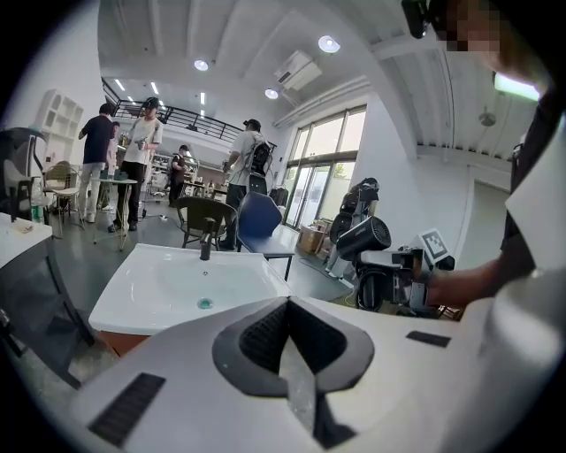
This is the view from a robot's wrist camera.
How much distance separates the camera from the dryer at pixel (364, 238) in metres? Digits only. 0.24
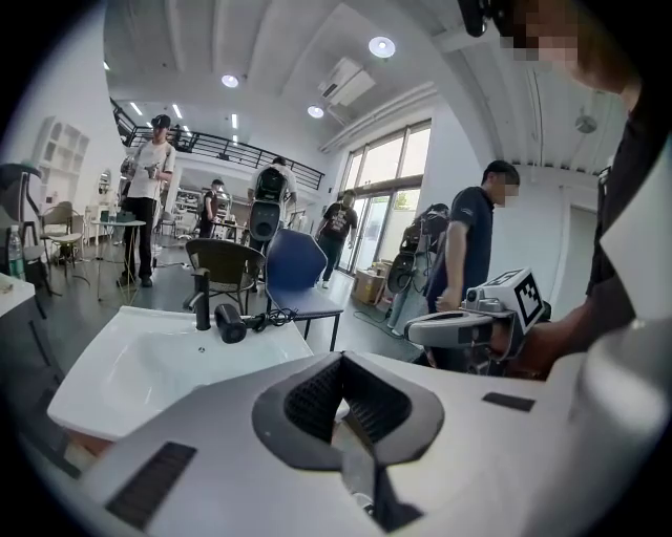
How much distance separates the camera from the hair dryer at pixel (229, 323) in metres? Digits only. 0.36
